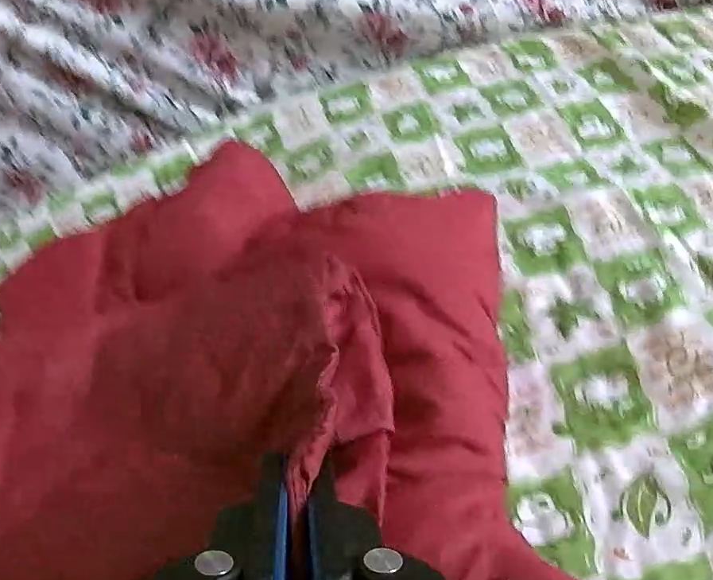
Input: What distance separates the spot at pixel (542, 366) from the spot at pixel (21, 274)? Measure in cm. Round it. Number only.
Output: 37
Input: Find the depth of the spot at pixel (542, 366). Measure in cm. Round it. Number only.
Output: 20
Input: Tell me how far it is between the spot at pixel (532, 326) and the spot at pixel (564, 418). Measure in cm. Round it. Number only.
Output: 5
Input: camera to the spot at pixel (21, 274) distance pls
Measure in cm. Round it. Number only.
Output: 33
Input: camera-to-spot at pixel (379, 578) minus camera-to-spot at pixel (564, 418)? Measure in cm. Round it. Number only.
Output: -11
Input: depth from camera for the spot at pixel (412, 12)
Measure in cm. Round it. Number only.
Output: 36
